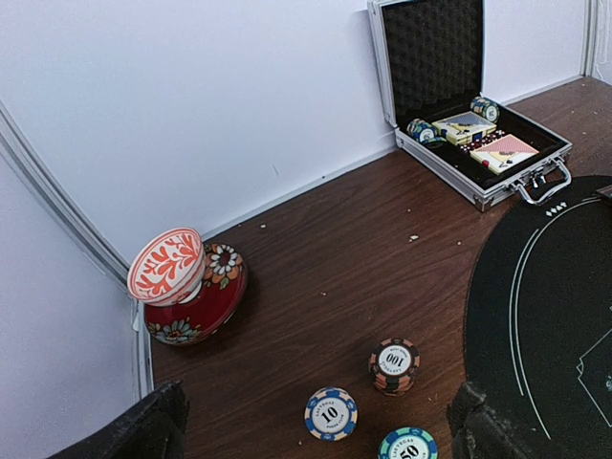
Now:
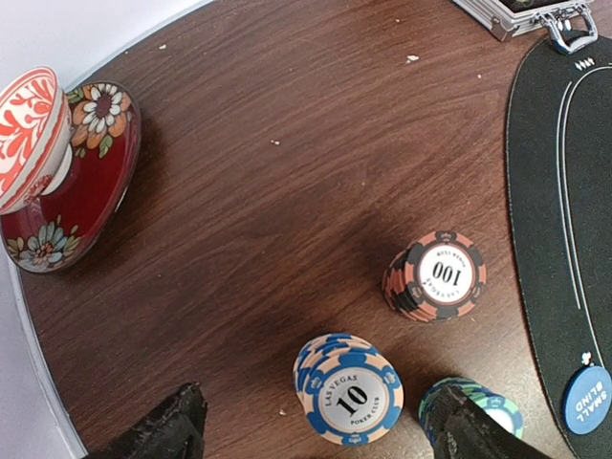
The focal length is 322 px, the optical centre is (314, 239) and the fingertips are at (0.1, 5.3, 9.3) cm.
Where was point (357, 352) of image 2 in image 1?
[336, 391]
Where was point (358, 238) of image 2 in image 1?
[361, 348]
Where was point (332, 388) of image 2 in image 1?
[320, 407]
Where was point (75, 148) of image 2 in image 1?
[203, 280]
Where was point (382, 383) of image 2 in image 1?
[346, 408]
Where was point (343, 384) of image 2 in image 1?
[326, 405]
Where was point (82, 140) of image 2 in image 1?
[209, 276]
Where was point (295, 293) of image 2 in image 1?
[321, 375]
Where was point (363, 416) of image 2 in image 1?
[334, 424]
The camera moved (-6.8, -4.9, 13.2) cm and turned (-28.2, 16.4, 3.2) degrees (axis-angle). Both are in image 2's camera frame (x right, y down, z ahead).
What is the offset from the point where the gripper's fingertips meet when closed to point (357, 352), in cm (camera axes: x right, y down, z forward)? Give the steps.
Same point in image 1: (336, 391)
Lens distortion: too large to triangulate
Estimated depth ≈ 12.1 cm
Right of the camera ≈ 1.7 cm
Down from the camera ≈ 4.5 cm
From the fingertips = (right, down, depth) - fingertips = (1.7, 4.5, 12.1) - (0.1, 5.3, 9.3) = (1.6, -0.8, 2.8) cm
Between the fingers? no
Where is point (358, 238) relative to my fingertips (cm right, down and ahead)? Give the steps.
Same point in image 1: (361, 348)
Lens distortion: small
Corrected for the turn = (361, 348) rotated by (28.2, -16.4, -3.2) degrees = (268, 184)
Parallax in x = 268 - 358 = -90 px
Pixels from centre = 268 - 314 = -46 px
Depth = (focal length · move right - pixels from centre · move ahead) / parallax = (322 · (-6.8) - (-46) · 13.2) / (-90) = (-2189.6 - (-607.2)) / (-90) = -1582.4 / (-90) = 17.6 cm
Right of the camera = (x - centre x) · depth / focal length = (358 - 314) · 17.6 / 322 = 2.4 cm
Down from the camera = (y - centre y) · depth / focal length = (238 - 239) · 17.6 / 322 = -0.1 cm
From the fingertips = (right, down, depth) - fingertips = (2.4, -0.1, 17.6) - (0.1, 5.3, 9.3) = (2.3, -5.4, 8.3) cm
Between the fingers? no
